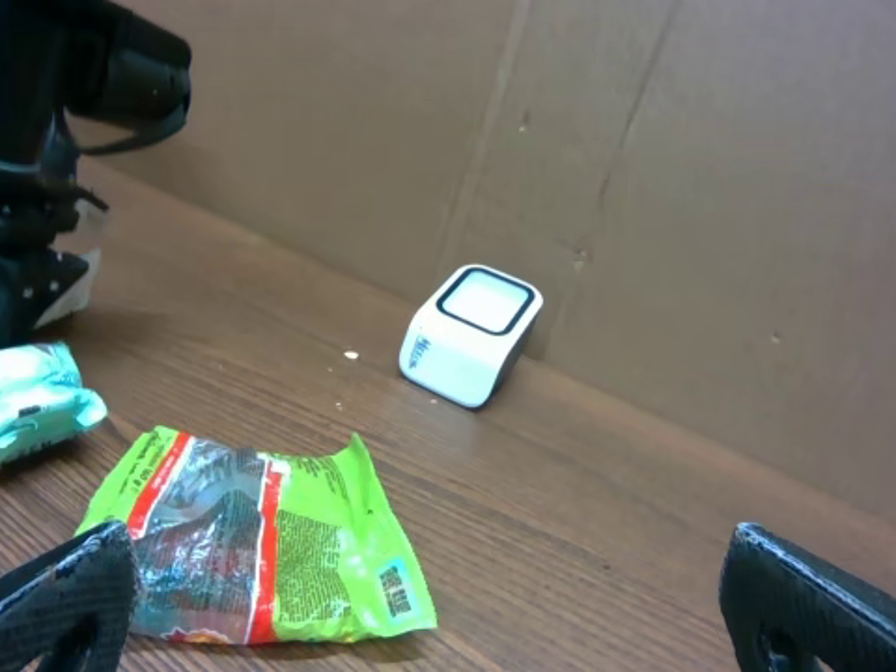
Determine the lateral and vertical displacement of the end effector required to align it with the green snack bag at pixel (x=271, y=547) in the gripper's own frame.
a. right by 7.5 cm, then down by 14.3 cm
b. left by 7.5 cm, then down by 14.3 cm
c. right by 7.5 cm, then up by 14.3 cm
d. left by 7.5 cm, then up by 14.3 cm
b
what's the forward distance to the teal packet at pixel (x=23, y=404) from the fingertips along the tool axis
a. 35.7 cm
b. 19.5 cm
b
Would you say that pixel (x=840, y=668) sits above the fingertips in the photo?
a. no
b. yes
a
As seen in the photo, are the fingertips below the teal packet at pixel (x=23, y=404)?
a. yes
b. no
a
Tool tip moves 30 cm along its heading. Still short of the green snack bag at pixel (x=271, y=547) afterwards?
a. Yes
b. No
b
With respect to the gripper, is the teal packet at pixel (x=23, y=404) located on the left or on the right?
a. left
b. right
a
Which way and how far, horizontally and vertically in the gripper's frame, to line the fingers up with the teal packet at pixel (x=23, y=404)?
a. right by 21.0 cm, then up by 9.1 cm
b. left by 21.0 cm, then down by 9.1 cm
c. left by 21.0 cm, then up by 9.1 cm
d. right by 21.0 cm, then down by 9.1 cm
b
